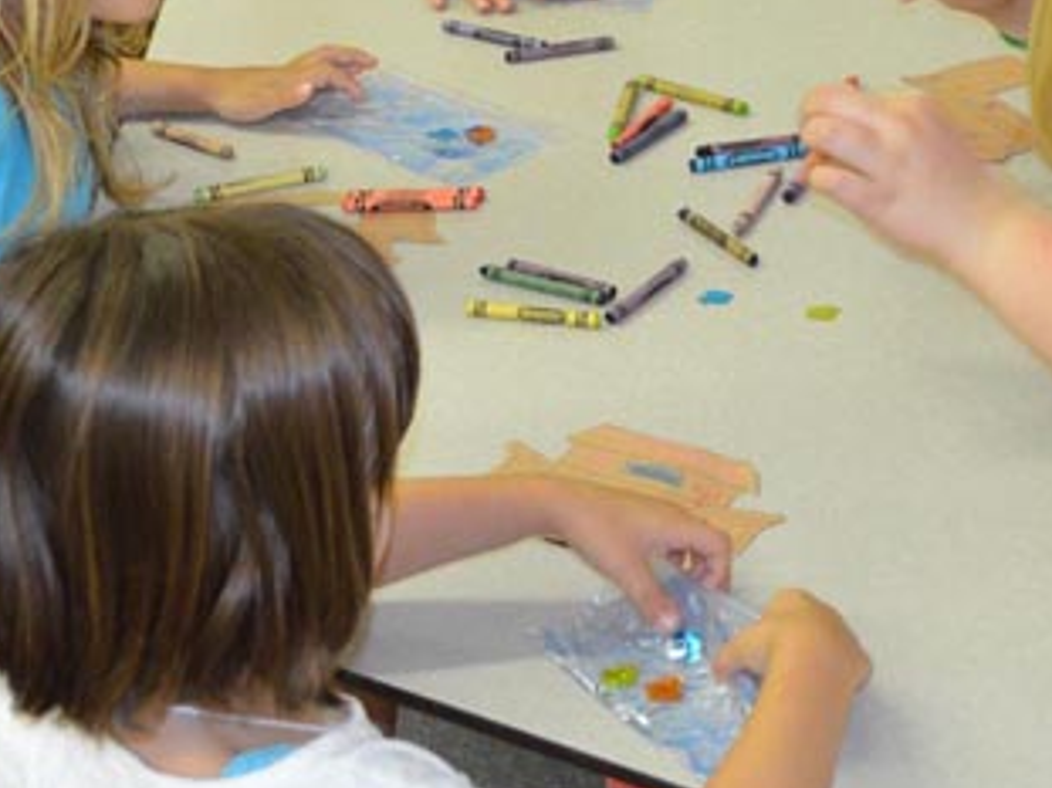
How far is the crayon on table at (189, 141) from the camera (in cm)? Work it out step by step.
Edges: (151, 126), (235, 153)
True size ≈ 6.5 cm
Apparent size = √((235 − 151)² + (153 − 126)²) = 88 px
Focal length ≈ 2970 px
Depth = focal length × true size ÷ apparent size = 2970 × 6.5 ÷ 88 = 219.4 cm
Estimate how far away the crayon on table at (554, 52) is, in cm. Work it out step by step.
Edges: (503, 55), (616, 42)
True size ≈ 8.9 cm
Apparent size = √((616 − 503)² + (55 − 42)²) = 114 px
Depth = focal length × true size ÷ apparent size = 2970 × 8.9 ÷ 114 = 231.9 cm
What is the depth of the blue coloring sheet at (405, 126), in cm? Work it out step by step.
Edges: (272, 124), (537, 147)
True size ≈ 19.7 cm
Apparent size = √((537 − 272)² + (147 − 124)²) = 266 px
Depth = focal length × true size ÷ apparent size = 2970 × 19.7 ÷ 266 = 220.0 cm
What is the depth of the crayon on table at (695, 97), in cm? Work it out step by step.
Edges: (639, 83), (751, 110)
True size ≈ 8.6 cm
Apparent size = √((751 − 639)² + (110 − 83)²) = 115 px
Depth = focal length × true size ÷ apparent size = 2970 × 8.6 ÷ 115 = 222.1 cm
